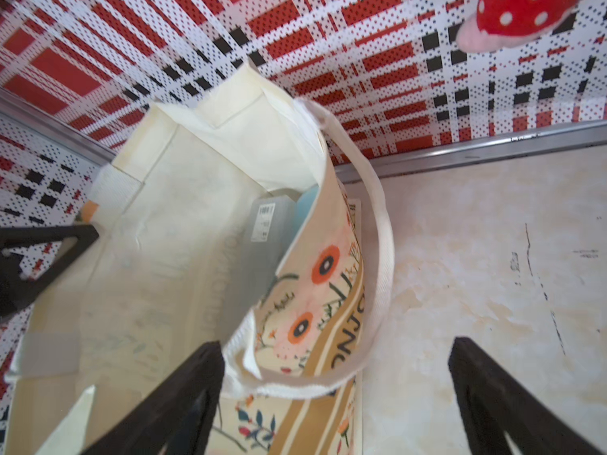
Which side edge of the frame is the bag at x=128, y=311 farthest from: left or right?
Right.
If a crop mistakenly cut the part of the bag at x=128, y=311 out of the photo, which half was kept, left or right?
Right.
